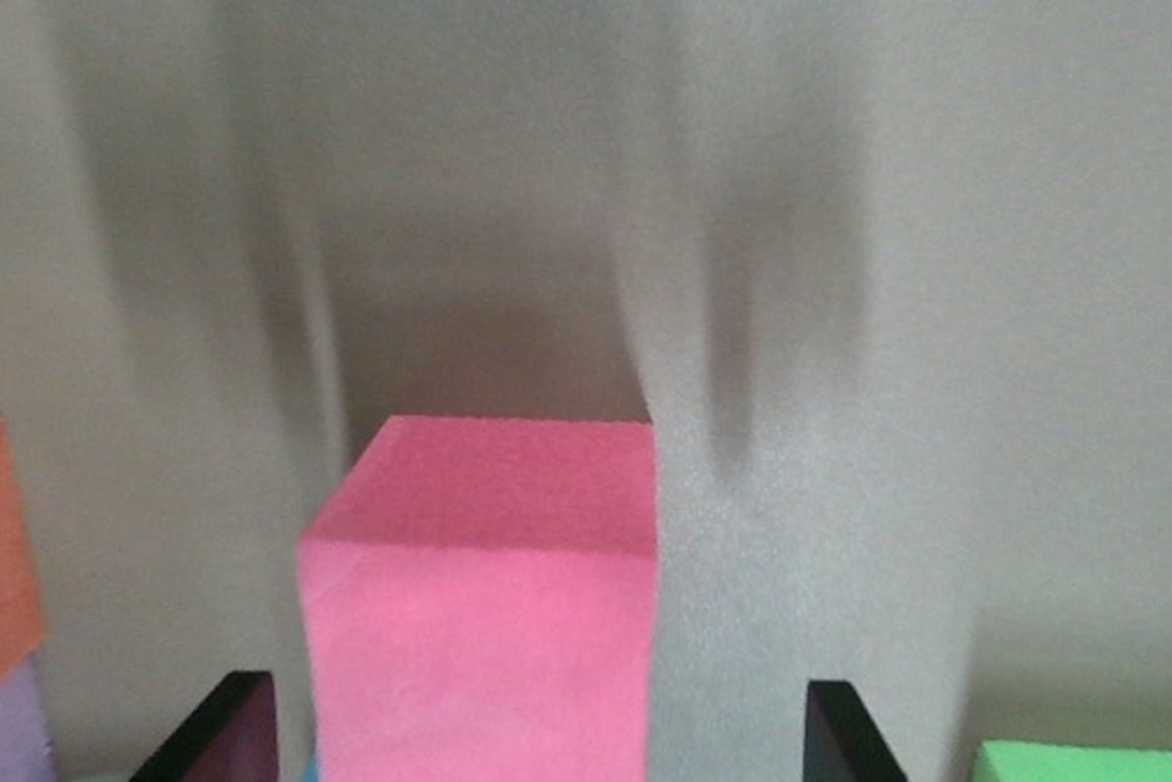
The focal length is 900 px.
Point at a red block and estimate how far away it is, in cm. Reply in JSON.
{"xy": [481, 620], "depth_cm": 13.8}
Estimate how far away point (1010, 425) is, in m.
0.199
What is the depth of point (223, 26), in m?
0.177
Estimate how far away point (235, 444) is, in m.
0.206
